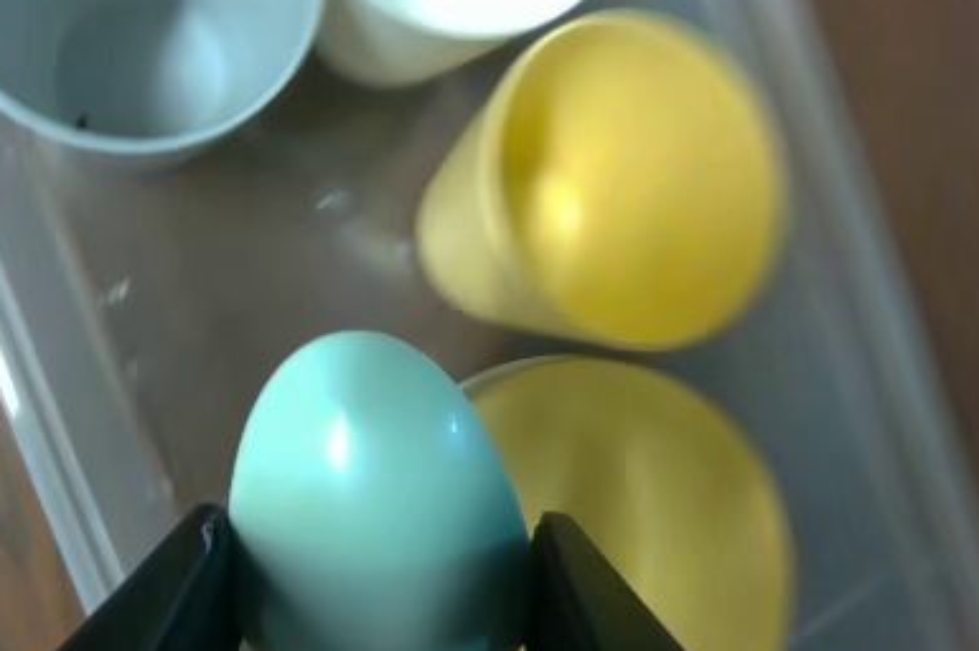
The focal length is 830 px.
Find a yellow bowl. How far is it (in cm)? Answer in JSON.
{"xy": [626, 456], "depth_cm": 22.6}
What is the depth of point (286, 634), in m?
0.090
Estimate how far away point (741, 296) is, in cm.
18.6
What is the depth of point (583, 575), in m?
0.077
